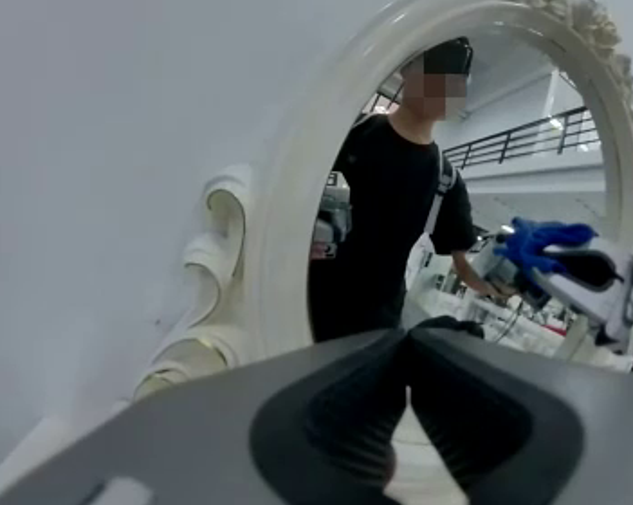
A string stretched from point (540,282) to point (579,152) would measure 10.9 ft.
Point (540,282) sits 0.8 ft from the camera.
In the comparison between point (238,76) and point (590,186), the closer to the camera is point (238,76).
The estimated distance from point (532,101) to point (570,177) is 4.3 ft.
